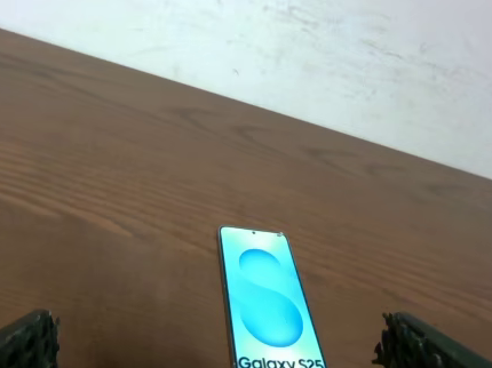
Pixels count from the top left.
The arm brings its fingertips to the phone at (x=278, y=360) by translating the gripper 2 inches to the right, 6 inches down and 4 inches forward.
